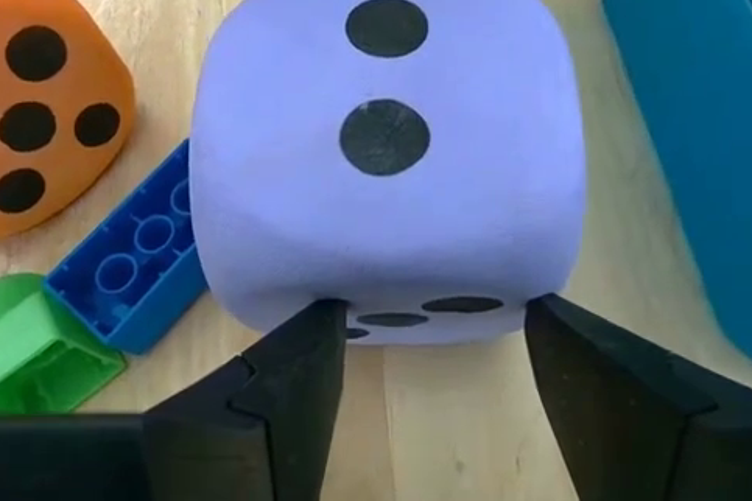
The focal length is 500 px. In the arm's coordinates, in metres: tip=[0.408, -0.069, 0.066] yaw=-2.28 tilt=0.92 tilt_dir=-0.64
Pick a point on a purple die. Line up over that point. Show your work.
Purple die: pixel (383, 145)
Going straight down, the gripper lands at: (433, 309)
Gap right in the image ≈ -0.008 m
Gap up in the image ≈ 0.020 m
Image right, in the arm's axes = (cos(yaw), sin(yaw)) = (cos(-2.28), sin(-2.28)) = (-0.651, -0.759)
Image up, in the arm's axes = (-sin(yaw), cos(yaw)) = (0.759, -0.651)
Move = gap right · image right + gap up · image up = -0.008 · (-0.651, -0.759) + 0.020 · (0.759, -0.651) = (0.020, -0.007) m
Goal = tip + move = (0.408, -0.069) + (0.020, -0.007) = (0.428, -0.076) m
Distance to move = √(0.020² + (-0.007)²) = 0.021 m
Lined up before the move (within 0.02 m)? 0.021 ≥ 0.02, so no
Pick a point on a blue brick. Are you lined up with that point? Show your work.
Blue brick: pixel (136, 259)
Going straight down, the gripper lands at: (433, 309)
Gap right in the image ≈ -0.091 m
Gap up in the image ≈ 0.031 m
Image right, in the arm's axes = (cos(yaw), sin(yaw)) = (cos(-2.28), sin(-2.28)) = (-0.651, -0.759)
Image up, in the arm's axes = (-sin(yaw), cos(yaw)) = (0.759, -0.651)
Move = gap right · image right + gap up · image up = -0.091 · (-0.651, -0.759) + 0.031 · (0.759, -0.651) = (0.083, 0.049) m
Goal = tip + move = (0.408, -0.069) + (0.083, 0.049) = (0.491, -0.020) m
Distance to move = √(0.083² + 0.049²) = 0.096 m
Lined up (within 0.02 m)? 0.096 ≥ 0.02, so no
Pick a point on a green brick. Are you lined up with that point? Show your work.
Green brick: pixel (11, 352)
Going straight down, the gripper lands at: (433, 309)
Gap right in the image ≈ -0.114 m
Gap up in the image ≈ -0.001 m
Image right, in the arm's axes = (cos(yaw), sin(yaw)) = (cos(-2.28), sin(-2.28)) = (-0.651, -0.759)
Image up, in the arm's axes = (-sin(yaw), cos(yaw)) = (0.759, -0.651)
Move = gap right · image right + gap up · image up = -0.114 · (-0.651, -0.759) + (-0.001) · (0.759, -0.651) = (0.073, 0.087) m
Goal = tip + move = (0.408, -0.069) + (0.073, 0.087) = (0.481, 0.018) m
Distance to move = √(0.073² + 0.087²) = 0.114 m
Lined up (within 0.02 m)? 0.114 ≥ 0.02, so no
